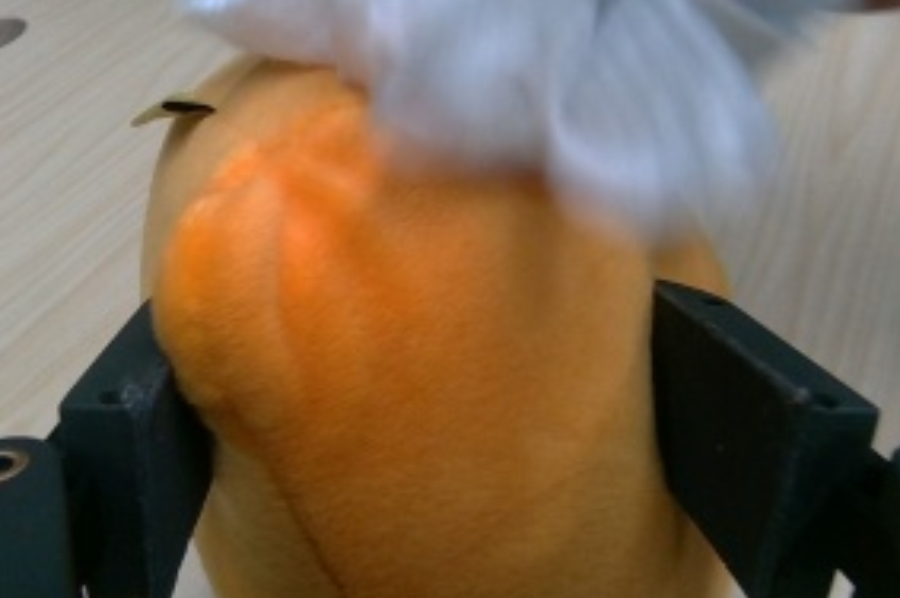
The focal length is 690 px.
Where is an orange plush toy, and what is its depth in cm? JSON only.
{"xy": [405, 319], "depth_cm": 7.1}
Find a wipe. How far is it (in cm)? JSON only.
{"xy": [554, 65], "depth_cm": 7.6}
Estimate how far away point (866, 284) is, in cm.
20.8
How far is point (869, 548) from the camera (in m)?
0.065
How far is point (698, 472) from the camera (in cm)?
8.1
